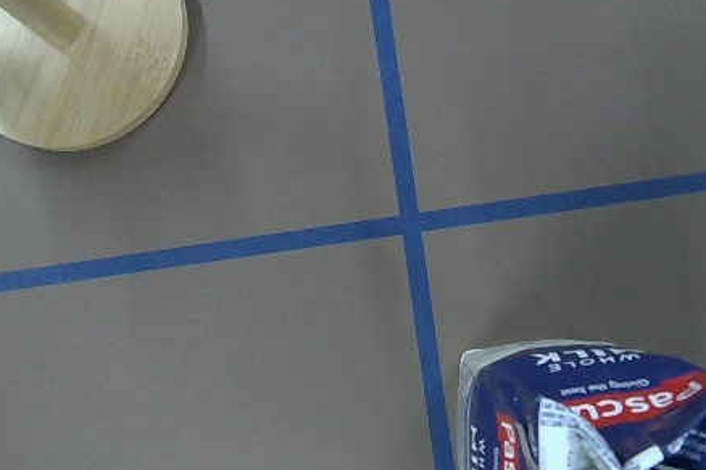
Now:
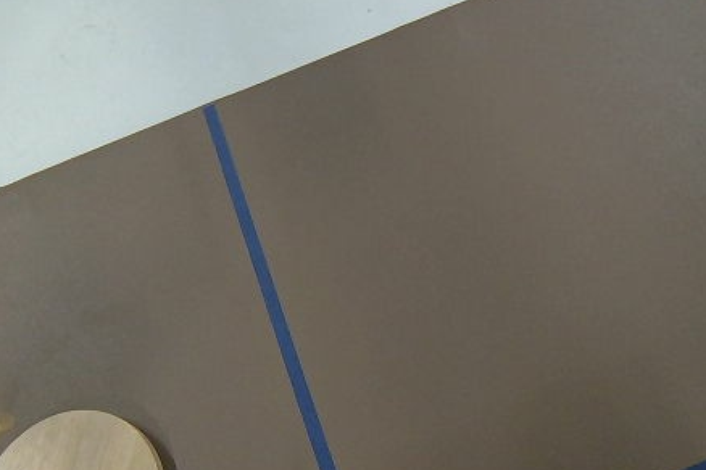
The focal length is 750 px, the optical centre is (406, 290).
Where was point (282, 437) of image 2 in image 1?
[340, 7]
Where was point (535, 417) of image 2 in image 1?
[649, 58]
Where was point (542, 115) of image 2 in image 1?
out of view
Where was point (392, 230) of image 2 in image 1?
out of view
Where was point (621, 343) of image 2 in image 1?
out of view
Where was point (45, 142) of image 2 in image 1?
out of view
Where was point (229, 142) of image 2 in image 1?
out of view
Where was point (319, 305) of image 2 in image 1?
out of view
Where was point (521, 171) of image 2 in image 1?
out of view
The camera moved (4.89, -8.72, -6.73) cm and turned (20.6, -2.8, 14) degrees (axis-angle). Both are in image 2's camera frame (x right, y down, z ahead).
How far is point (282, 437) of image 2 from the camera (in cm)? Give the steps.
Same point in image 1: (340, 7)
Lens distortion: small
Without the rotation = (340, 7) rotated by (-20.6, 2.8, -14) degrees = (349, 305)
Disparity in y = 305 − 437 = -132 px
Pixels from centre = 305 − 290 = 15 px
Depth = (focal length × move down − pixels from centre × move ahead) ÷ disparity = (750 × (-8.72) − 15 × (-6.73)) ÷ (-132) = (-6540 − (-100.95)) ÷ (-132) = -6439.05 ÷ (-132) = 48.8 cm
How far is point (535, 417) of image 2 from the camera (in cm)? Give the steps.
Same point in image 1: (649, 58)
Lens distortion: small
Without the rotation = (649, 58) rotated by (-20.6, 2.8, -14) degrees = (646, 277)
Disparity in y = 277 − 417 = -140 px
Pixels from centre = 277 − 290 = -13 px
Depth = (focal length × move down − pixels from centre × move ahead) ÷ disparity = (750 × (-8.72) − (-13) × (-6.73)) ÷ (-140) = (-6540 − 87.49) ÷ (-140) = -6627.49 ÷ (-140) = 47.3 cm
